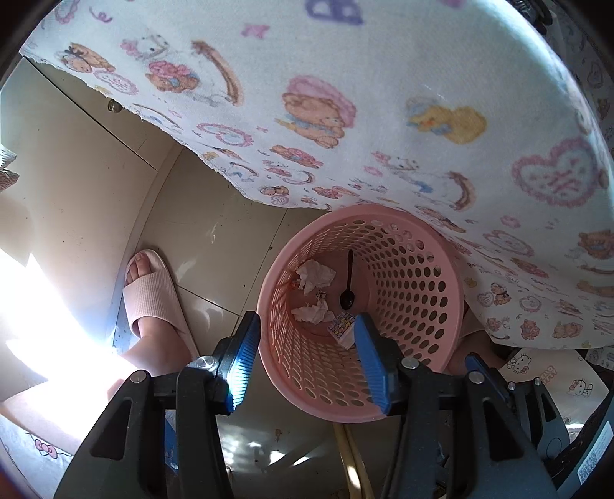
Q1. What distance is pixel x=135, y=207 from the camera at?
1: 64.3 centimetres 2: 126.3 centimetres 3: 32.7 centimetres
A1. 3

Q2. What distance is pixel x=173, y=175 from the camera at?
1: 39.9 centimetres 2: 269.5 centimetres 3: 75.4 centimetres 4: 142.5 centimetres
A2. 1

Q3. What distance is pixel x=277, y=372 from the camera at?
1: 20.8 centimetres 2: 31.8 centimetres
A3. 1

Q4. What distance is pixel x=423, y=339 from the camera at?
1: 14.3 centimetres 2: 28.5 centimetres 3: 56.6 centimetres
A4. 2

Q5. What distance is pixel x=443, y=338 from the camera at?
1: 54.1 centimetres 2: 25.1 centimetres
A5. 2

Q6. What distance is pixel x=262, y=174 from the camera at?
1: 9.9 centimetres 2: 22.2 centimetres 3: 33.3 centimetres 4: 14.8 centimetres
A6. 2

